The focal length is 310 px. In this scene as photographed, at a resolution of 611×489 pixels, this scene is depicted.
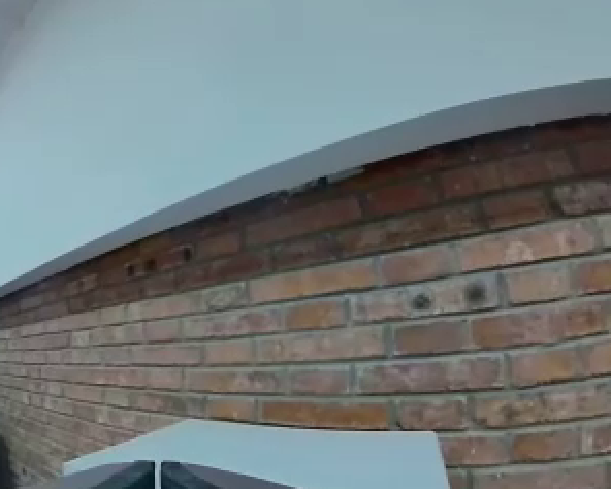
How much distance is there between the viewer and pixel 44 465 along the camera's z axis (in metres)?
0.715

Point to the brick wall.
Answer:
(585,296)

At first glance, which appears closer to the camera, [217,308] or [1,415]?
[217,308]

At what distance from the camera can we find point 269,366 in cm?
59.6

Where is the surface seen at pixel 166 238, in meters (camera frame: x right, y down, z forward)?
(-0.341, -0.024, 0.737)

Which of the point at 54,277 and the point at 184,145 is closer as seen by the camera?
the point at 184,145

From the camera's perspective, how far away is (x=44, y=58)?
0.969 metres

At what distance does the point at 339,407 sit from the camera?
54.3cm

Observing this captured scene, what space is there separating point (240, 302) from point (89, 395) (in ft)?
1.993

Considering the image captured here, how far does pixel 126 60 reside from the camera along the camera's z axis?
2.374ft

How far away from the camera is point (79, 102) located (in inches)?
30.31

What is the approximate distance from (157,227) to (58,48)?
1022mm

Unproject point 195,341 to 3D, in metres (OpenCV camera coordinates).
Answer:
(-0.238, 0.218, 0.652)

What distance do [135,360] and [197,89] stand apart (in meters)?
0.676

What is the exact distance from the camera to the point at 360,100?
501mm

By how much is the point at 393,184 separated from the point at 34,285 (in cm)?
127.9

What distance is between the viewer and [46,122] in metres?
0.832

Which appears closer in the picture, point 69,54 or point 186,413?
point 186,413
